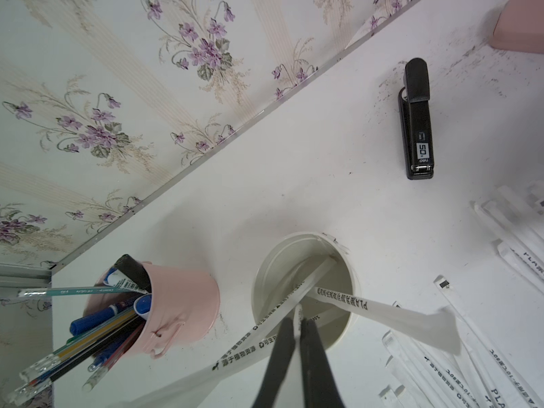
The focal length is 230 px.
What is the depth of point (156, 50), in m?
0.324
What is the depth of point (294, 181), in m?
0.368
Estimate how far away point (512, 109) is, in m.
0.313
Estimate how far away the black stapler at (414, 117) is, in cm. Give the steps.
Actual size ~ 15.4 cm
Opposite edges: (411, 59), (418, 179)
Apparent size = sqrt((418 - 411)**2 + (179 - 59)**2) = 120 px
Depth = focal length * actual size / apparent size = 230 * 15.4 / 120 = 29.5 cm
